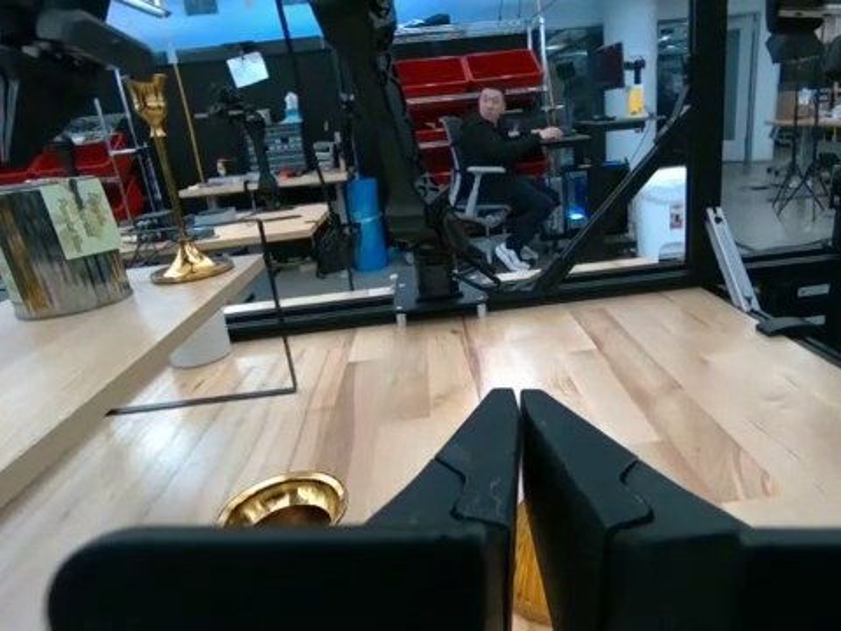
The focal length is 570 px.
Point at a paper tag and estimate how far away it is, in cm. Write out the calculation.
Location: (86, 226)
Endpoints: (55, 227), (109, 206)
Size in pixels = √((109 - 55)² + (227 - 206)²) = 58 px
Actual size ≈ 3.9 cm
Depth = focal length · actual size / size in pixels = 570 · 3.9 / 58 = 38.3 cm
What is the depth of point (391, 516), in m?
0.061
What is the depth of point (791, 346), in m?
0.577
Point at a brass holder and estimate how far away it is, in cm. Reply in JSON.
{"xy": [195, 265], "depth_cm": 47.7}
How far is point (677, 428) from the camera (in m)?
0.454
